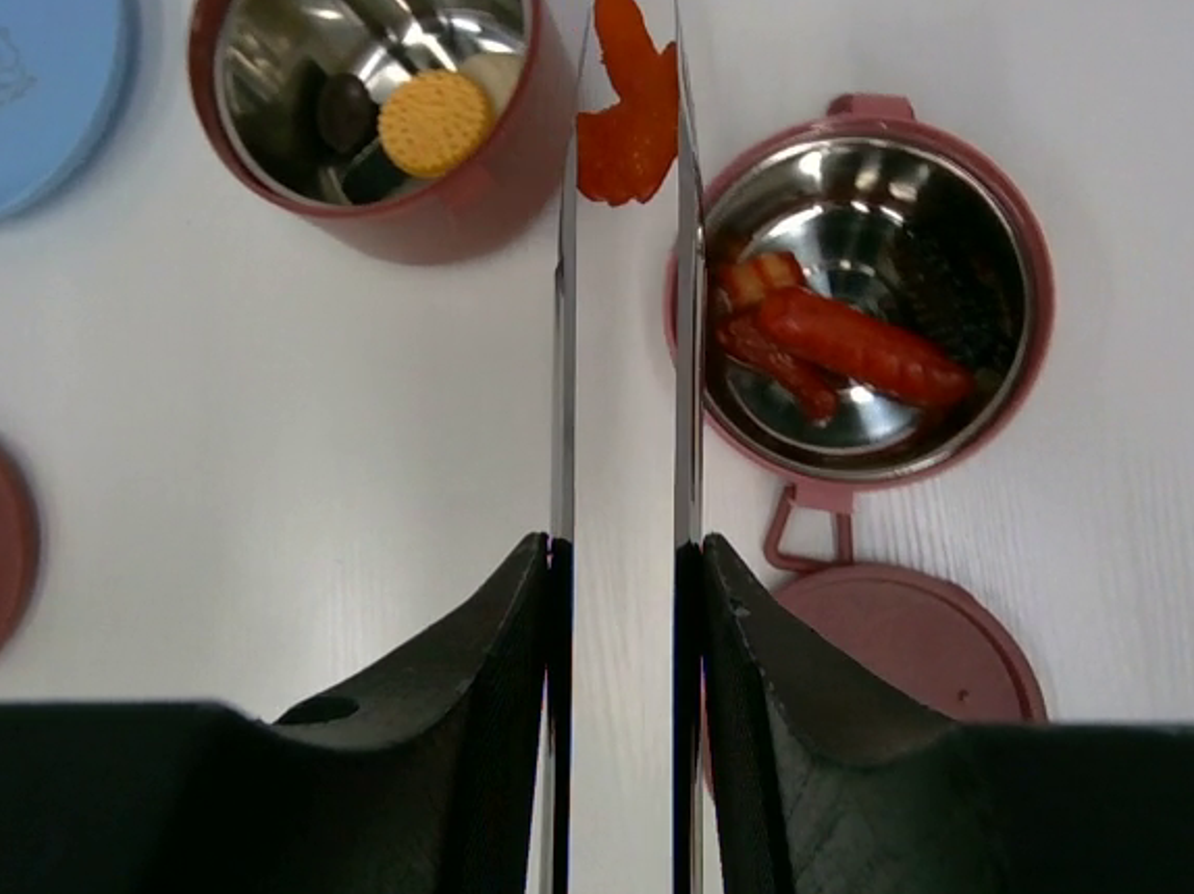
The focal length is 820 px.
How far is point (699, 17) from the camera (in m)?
0.389
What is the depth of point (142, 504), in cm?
41.0
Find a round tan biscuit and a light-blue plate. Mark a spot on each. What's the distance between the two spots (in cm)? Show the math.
Round tan biscuit: at (433, 119), depth ≈ 34.2 cm
Light-blue plate: at (55, 30), depth ≈ 43.8 cm
Difference across the image ≈ 24.7 cm
Depth difference = 43.8 - 34.2 = 9.6 cm
Distance = √(difference across the image² + depth difference²) = √(24.7² + 9.6²) = 26.5 cm
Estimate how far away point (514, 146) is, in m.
0.313
